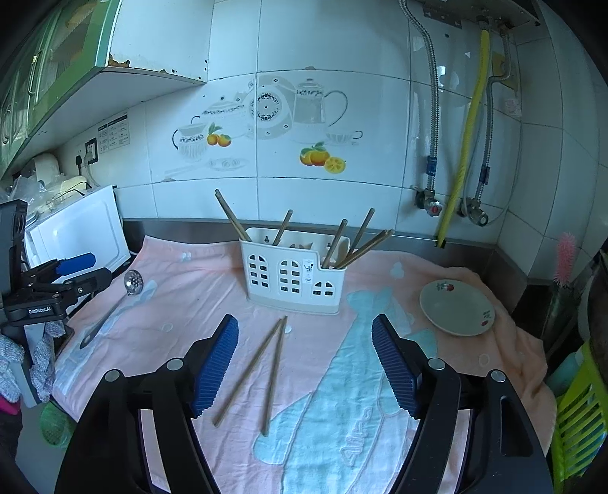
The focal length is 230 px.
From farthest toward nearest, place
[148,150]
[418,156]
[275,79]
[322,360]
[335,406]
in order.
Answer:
[148,150], [418,156], [275,79], [322,360], [335,406]

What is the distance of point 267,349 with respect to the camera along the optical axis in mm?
370

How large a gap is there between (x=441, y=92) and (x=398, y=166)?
213mm

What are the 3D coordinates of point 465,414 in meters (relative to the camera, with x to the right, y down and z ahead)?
(0.246, 0.236, 0.230)

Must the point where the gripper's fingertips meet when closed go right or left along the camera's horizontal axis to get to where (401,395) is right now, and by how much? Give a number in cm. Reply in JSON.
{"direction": "right", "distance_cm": 3.6}

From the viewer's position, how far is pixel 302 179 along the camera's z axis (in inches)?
19.58

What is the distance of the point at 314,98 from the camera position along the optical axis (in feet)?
1.31

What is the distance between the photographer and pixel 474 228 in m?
0.48

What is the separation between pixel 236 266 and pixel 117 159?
1.737 feet

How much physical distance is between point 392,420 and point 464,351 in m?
0.20

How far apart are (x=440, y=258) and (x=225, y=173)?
563mm

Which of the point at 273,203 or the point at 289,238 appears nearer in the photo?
the point at 289,238

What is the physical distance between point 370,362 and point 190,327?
0.33 metres

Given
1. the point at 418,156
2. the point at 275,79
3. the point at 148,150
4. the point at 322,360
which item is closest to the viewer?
the point at 322,360

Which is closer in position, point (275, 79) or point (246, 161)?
point (275, 79)

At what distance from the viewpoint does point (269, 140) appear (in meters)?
0.46

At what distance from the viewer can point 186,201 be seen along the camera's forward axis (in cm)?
55.7

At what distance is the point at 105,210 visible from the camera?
0.46 m

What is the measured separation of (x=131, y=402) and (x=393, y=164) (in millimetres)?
535

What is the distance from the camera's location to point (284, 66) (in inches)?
14.49

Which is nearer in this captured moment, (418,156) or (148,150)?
(418,156)

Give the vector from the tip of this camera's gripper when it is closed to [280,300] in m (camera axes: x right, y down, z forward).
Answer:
(-0.046, 0.045, 0.319)

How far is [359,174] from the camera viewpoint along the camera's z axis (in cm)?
47.3

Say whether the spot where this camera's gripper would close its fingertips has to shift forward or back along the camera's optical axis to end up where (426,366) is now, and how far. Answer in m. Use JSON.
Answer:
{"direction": "back", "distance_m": 0.059}

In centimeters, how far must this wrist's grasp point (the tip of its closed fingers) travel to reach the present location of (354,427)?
23.7

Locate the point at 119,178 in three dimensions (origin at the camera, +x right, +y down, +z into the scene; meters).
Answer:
(-0.583, -0.255, 0.538)

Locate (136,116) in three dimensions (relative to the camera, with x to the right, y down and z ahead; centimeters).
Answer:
(-46.3, -39.5, 43.6)
